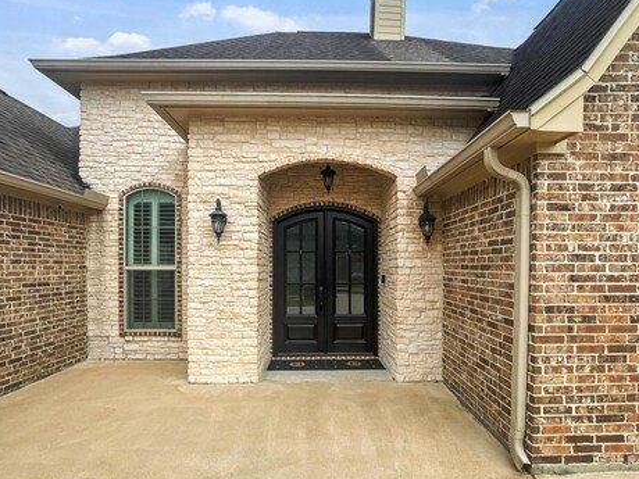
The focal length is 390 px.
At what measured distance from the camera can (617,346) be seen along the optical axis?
279 centimetres

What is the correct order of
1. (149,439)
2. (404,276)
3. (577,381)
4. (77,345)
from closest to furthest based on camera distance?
1. (577,381)
2. (149,439)
3. (404,276)
4. (77,345)

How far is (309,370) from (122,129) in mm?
4858

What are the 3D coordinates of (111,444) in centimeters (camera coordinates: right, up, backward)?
(-175, -175, -323)

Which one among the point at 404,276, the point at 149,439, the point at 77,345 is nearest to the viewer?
the point at 149,439

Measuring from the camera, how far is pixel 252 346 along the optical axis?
4877 mm

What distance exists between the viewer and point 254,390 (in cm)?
458

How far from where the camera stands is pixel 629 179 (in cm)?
287

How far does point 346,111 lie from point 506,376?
347cm

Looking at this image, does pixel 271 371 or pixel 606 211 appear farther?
pixel 271 371

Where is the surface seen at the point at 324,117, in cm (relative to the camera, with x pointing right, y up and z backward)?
(7, 152, -507)

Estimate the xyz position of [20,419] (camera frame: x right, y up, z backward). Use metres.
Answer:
(-2.93, -1.78, -3.77)

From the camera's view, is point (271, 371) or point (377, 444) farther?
point (271, 371)

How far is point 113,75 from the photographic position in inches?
254

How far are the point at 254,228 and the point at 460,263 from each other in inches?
99.0

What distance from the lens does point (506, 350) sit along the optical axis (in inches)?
126

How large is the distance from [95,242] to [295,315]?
3443mm

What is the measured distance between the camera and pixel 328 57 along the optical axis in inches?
260

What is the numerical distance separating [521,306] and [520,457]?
44.5 inches

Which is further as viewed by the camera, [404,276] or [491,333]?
[404,276]

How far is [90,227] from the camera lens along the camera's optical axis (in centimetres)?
645

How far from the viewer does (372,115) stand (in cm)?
503

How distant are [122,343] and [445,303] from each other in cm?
507
